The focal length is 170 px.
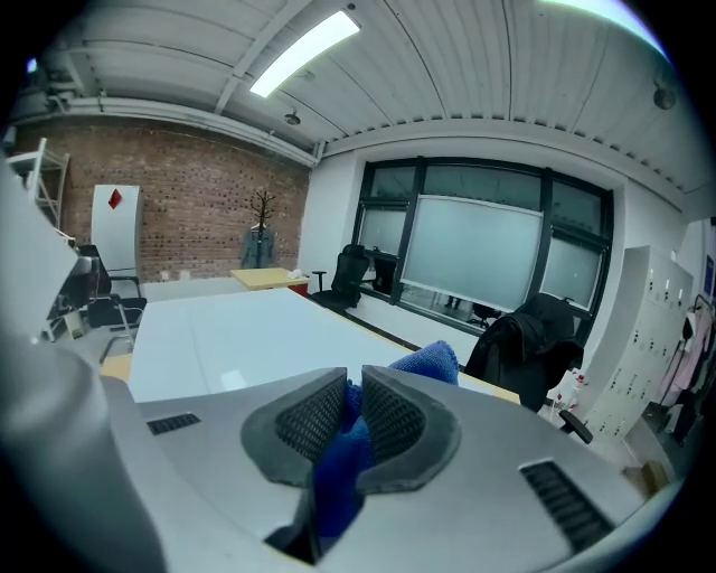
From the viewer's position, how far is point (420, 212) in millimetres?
2268

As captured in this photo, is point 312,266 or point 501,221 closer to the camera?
point 501,221

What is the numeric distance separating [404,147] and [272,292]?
2.62 metres

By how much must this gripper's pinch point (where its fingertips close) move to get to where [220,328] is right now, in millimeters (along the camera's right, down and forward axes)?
(-177, 10, 90)

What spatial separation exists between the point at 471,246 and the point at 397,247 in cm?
104.3

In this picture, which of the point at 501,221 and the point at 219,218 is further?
the point at 219,218

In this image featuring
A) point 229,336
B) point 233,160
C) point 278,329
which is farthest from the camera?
point 233,160

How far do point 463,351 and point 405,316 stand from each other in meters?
0.90

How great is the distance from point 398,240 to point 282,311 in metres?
2.46

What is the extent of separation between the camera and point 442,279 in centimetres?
216.0

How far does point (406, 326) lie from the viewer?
2.27 m

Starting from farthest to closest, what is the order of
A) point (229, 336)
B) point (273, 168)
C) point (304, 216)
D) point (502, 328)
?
point (304, 216)
point (273, 168)
point (502, 328)
point (229, 336)

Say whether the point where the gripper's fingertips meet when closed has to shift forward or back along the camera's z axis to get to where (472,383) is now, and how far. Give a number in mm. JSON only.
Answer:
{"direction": "forward", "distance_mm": 406}

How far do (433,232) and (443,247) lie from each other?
0.26m

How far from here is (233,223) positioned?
2290 millimetres

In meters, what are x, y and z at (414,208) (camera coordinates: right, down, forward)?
(0.867, -1.069, 2.233)

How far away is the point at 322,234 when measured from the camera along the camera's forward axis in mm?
2942

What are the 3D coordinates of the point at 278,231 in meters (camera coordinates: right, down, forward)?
(-1.416, -0.981, 2.949)

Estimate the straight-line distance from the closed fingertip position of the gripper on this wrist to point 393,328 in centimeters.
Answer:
239.7

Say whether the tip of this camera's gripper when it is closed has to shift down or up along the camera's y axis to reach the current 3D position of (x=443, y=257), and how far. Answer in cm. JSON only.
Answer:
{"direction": "up", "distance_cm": 39.9}

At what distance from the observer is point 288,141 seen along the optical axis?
2.54 meters

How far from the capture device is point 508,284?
165.3cm

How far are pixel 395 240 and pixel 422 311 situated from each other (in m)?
1.15

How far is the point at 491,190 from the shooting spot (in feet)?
5.54

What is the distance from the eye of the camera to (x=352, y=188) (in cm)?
254.0

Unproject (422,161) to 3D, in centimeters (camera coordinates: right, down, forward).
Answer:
(100.9, -179.4, 208.5)

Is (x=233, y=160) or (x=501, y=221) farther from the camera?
(x=233, y=160)
